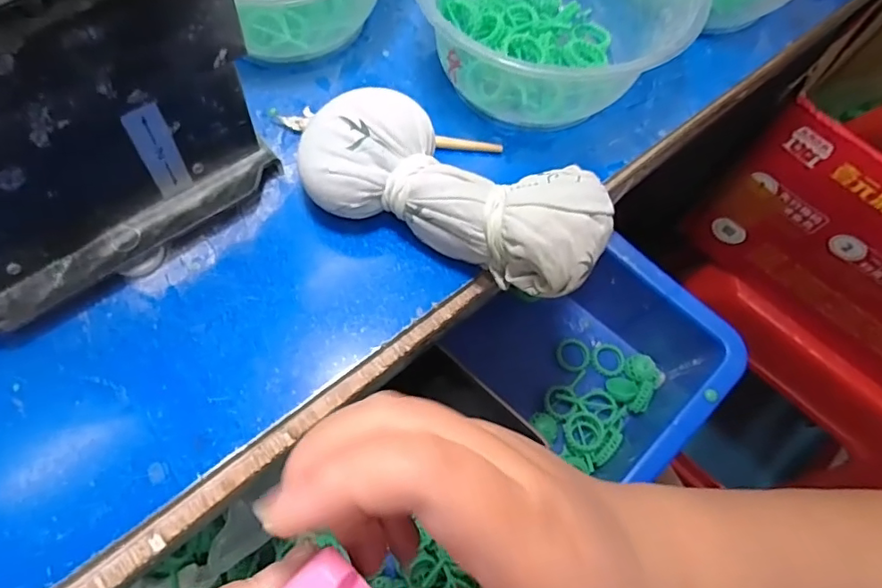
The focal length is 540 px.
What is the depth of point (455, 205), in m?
0.221
